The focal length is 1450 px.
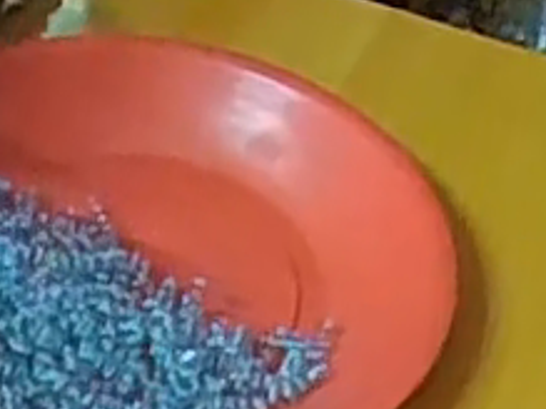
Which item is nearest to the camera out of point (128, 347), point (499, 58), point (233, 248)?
point (128, 347)

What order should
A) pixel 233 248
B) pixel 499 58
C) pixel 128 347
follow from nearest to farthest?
pixel 128 347 < pixel 233 248 < pixel 499 58

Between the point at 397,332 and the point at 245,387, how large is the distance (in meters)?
0.049

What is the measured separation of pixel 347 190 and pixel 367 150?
0.017 meters

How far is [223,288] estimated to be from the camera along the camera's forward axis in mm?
465

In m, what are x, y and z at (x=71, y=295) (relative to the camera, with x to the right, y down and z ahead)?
(-0.061, 0.027, 0.434)

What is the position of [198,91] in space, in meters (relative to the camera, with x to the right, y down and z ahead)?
(-0.027, -0.041, 0.517)

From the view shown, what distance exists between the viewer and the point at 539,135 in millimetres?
576

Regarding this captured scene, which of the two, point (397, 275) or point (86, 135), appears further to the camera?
point (86, 135)

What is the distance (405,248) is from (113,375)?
0.102m

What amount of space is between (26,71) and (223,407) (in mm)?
152

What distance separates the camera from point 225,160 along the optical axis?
50.7 cm

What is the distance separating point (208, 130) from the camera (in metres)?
0.512

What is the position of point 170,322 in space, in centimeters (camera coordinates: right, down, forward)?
(-3.1, 3.5, 43.2)

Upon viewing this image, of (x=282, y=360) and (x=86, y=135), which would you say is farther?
(x=86, y=135)

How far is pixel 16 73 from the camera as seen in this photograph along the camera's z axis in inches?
19.58

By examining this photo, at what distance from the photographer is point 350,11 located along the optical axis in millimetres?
603

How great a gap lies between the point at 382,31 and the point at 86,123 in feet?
0.490

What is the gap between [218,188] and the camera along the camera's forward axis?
1.645 feet

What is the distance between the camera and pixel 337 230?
473 millimetres

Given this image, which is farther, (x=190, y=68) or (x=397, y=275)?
(x=190, y=68)

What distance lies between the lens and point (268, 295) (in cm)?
46.2

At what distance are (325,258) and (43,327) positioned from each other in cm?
9.7
